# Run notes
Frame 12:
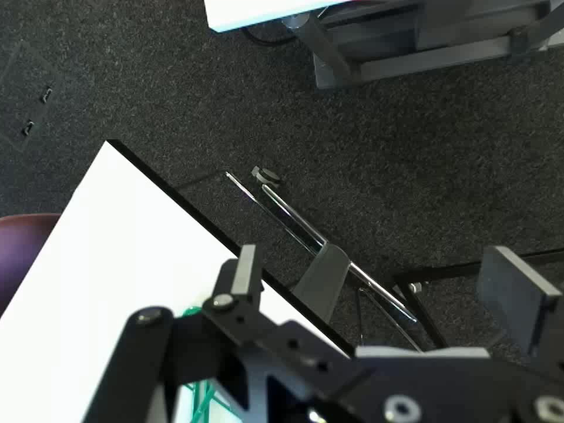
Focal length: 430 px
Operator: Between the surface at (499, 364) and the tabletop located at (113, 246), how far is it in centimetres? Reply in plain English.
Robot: The vector from the tabletop located at (113, 246) to the surface at (499, 364) has a length of 53.7cm.
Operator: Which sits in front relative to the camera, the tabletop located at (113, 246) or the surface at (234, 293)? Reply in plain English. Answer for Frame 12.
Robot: Of the surface at (234, 293) and the tabletop located at (113, 246), the one nearer the lens is the surface at (234, 293).
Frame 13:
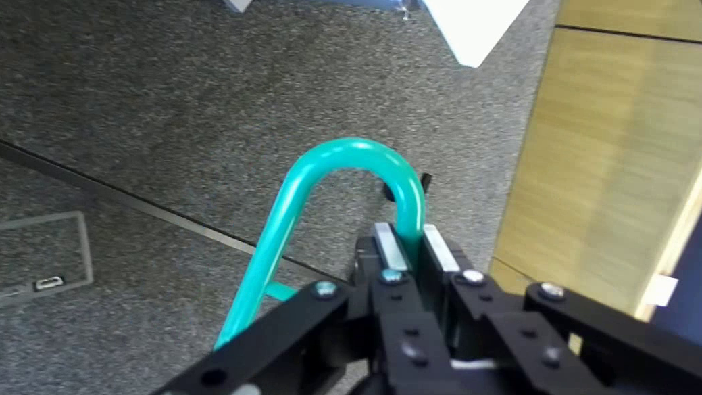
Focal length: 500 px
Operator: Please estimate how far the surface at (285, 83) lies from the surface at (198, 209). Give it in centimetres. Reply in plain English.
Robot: A string stretched from the surface at (285, 83) to the surface at (198, 209) would measure 41.4cm.
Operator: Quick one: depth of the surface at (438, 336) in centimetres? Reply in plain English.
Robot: The surface at (438, 336) has a depth from the camera of 10.1cm.
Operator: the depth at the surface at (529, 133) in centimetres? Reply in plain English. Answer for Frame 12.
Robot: The surface at (529, 133) is at a depth of 110.6cm.
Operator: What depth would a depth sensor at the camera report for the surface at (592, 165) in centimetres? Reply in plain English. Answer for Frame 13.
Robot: The estimated depth of the surface at (592, 165) from the camera is 217.3cm.
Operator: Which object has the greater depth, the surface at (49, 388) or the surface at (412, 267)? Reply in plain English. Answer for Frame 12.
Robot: Of the surface at (49, 388) and the surface at (412, 267), the one farther from the camera is the surface at (412, 267).
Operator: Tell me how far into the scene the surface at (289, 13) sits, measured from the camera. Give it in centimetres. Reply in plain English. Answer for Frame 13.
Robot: The depth of the surface at (289, 13) is 126.1cm.
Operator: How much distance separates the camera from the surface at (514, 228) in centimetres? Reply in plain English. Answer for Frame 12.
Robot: In camera coordinates, the surface at (514, 228) has a depth of 115.3cm.
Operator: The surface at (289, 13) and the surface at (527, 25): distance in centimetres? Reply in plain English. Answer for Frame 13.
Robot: The distance of the surface at (289, 13) from the surface at (527, 25) is about 99.2cm.
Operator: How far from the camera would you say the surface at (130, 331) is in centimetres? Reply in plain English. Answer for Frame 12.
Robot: Judging by eye, the surface at (130, 331) is 10.3cm from the camera.
